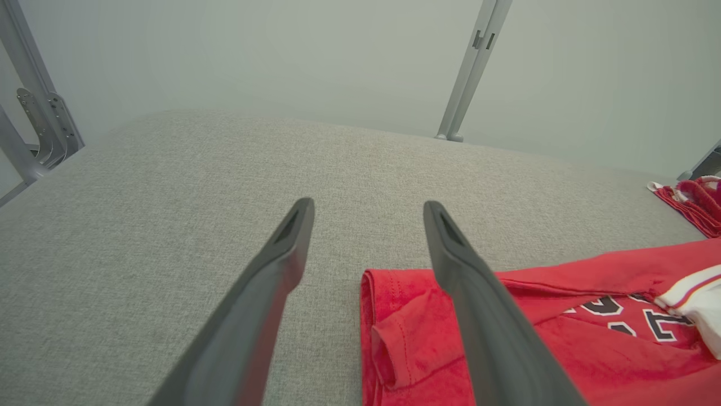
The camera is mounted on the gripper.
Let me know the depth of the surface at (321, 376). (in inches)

Around 6.2 in.

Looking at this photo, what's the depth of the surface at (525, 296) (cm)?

20.5 cm.

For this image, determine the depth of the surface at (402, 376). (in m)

It's about 0.145 m away.

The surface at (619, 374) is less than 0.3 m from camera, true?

yep

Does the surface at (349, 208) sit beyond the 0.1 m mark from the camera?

yep

